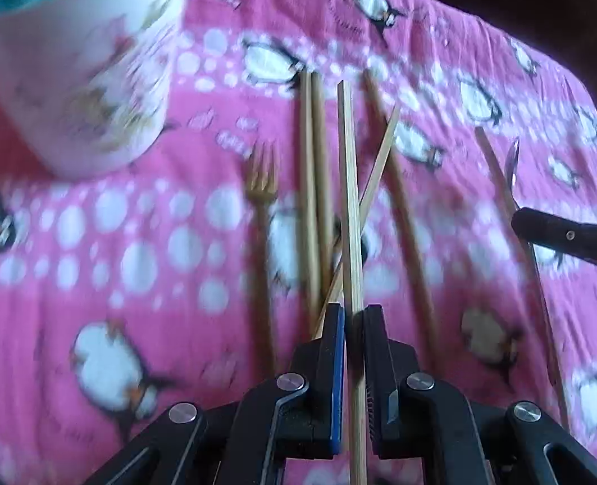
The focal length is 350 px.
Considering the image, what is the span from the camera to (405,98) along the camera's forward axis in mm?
251

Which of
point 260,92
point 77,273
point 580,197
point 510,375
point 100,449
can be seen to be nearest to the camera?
point 100,449

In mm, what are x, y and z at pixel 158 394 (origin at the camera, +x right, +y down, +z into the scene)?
(-61, 63, 127)

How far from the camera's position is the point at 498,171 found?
0.24 metres

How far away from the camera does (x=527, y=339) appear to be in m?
0.17

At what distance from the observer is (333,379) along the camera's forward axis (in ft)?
0.27

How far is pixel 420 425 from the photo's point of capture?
67 millimetres

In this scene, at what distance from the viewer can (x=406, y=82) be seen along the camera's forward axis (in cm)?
26.1

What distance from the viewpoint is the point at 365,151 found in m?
0.21

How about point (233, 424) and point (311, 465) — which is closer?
point (233, 424)

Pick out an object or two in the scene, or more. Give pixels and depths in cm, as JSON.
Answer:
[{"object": "pink penguin cloth", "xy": [75, 260], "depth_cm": 14.3}, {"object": "thin bamboo chopstick", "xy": [350, 204], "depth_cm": 15.3}, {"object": "gold fork", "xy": [263, 204], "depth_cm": 18.0}]

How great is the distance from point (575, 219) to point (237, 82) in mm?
306

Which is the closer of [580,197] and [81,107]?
[81,107]

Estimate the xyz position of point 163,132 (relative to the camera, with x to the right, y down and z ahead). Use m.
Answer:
(-0.081, -0.063, 0.187)

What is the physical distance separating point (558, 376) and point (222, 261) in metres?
0.22

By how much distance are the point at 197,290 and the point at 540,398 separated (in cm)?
20.5

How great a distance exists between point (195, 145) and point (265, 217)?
0.06 meters

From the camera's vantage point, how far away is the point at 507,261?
0.658ft
